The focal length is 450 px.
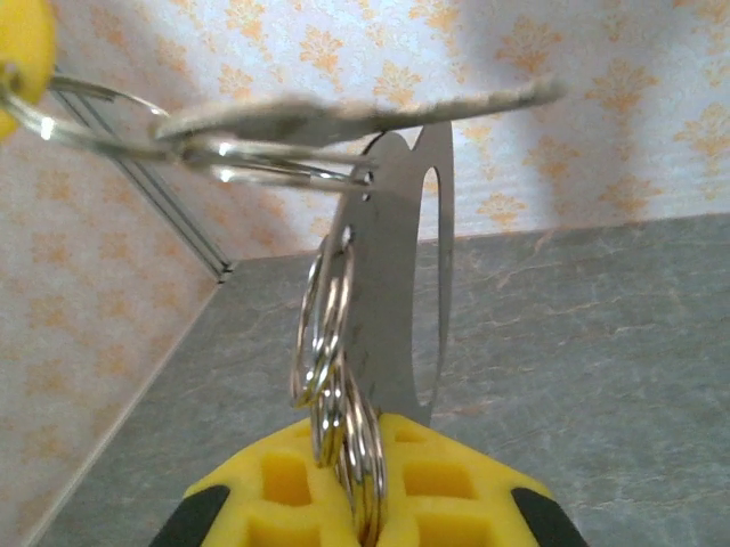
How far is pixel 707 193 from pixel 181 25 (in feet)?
2.044

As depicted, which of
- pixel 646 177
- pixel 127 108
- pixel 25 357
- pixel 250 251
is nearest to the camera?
pixel 646 177

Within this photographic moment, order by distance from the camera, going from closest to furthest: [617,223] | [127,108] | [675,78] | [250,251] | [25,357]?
[675,78]
[617,223]
[25,357]
[127,108]
[250,251]

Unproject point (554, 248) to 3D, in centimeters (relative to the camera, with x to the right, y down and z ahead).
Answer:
(21.8, -2.5, 52.4)

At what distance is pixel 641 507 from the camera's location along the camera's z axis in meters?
0.313

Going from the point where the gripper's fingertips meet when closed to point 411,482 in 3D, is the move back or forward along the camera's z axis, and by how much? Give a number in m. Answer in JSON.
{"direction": "back", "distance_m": 0.023}

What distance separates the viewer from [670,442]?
1.093 feet

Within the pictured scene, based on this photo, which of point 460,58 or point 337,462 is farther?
point 460,58

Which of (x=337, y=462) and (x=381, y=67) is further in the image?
(x=381, y=67)

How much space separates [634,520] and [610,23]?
39.6 centimetres

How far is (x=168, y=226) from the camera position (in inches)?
32.15

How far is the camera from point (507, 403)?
16.20 inches

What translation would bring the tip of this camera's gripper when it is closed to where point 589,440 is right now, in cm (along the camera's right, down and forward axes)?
(17.8, 10.3, 26.5)

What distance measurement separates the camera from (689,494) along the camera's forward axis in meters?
0.307

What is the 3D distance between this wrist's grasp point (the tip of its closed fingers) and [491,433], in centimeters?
34.2

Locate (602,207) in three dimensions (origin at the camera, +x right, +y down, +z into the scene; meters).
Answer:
(0.268, -0.071, 0.509)

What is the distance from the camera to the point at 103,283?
71.8cm

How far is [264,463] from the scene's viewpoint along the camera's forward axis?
0.231ft

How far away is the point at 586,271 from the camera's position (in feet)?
1.577

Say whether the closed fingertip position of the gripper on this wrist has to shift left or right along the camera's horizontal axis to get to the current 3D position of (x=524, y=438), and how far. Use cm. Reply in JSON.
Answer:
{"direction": "right", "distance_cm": 13.3}

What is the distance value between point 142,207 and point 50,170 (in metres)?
0.146

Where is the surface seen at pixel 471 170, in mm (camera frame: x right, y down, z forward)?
(124, -120, 539)

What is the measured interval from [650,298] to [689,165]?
141 millimetres

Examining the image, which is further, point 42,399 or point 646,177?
point 42,399

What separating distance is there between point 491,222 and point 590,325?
19.9 cm

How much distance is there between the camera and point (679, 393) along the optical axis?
355 mm

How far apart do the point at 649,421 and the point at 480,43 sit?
0.369 meters
